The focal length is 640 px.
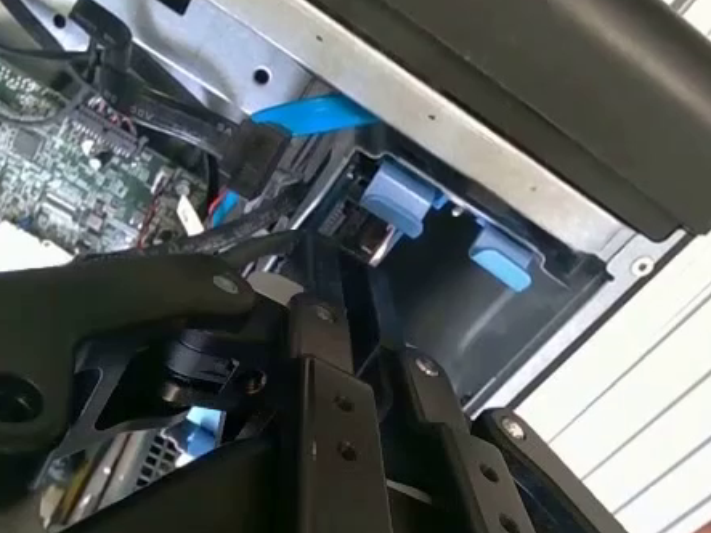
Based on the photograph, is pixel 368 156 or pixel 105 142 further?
pixel 105 142

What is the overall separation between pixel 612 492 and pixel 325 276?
13.49 inches

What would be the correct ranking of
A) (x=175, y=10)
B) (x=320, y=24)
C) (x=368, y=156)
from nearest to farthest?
(x=320, y=24)
(x=368, y=156)
(x=175, y=10)

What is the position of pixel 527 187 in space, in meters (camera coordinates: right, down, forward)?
(0.038, -0.017, 0.144)

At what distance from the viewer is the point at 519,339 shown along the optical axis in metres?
0.179

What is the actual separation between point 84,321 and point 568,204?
10.6 cm

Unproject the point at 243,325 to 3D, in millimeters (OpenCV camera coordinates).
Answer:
(-20, 10, 112)

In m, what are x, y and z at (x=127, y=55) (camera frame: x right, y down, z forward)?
(-0.055, -0.051, 0.152)

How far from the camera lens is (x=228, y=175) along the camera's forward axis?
0.396 ft

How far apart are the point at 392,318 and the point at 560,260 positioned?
50 mm

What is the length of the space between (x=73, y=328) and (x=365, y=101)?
0.078 meters

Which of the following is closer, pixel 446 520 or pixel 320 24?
pixel 446 520

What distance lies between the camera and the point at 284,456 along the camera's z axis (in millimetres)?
85

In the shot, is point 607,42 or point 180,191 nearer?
point 607,42

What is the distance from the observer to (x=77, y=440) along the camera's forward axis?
0.299 ft

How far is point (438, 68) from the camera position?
0.435 ft

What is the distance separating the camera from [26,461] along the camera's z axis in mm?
65

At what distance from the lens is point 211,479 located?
7.9 cm

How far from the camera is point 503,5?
12.8 cm

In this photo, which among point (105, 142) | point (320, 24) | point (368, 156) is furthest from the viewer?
point (105, 142)

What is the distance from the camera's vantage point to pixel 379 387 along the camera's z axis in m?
0.128

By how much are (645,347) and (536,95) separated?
0.870ft

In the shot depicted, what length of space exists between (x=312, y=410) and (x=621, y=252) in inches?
3.72
